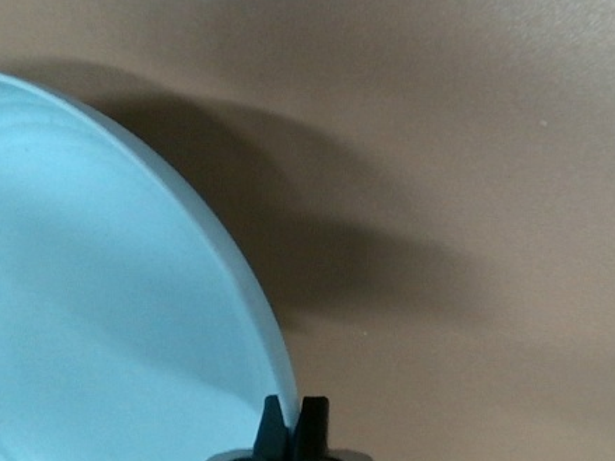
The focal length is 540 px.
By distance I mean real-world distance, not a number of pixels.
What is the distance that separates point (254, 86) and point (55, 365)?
0.14 meters

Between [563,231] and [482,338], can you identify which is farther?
[482,338]

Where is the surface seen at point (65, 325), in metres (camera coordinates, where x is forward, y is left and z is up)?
(0.212, 0.093, -0.037)

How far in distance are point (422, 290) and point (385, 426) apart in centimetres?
6.9

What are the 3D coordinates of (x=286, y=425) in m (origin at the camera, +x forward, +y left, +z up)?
(0.144, 0.005, -0.051)

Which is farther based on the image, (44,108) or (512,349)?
(512,349)

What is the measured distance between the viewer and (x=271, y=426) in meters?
0.14

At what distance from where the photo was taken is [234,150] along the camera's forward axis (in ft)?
0.64

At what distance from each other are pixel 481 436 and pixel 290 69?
0.17 meters

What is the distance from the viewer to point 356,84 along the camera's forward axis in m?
0.17

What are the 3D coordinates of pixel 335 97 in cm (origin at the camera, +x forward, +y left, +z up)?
(17.9, -0.9, 4.4)

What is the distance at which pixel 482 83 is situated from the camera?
0.545 feet

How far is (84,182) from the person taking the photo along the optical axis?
17.7 cm

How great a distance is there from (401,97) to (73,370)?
16.4 centimetres

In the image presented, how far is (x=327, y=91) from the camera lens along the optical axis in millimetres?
179

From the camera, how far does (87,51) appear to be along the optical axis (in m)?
0.19

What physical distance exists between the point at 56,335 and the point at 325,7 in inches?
6.24

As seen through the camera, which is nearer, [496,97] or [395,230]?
[496,97]

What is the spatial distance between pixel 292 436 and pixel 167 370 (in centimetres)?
7.2

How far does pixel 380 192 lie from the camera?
0.19m

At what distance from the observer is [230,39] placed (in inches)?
7.02
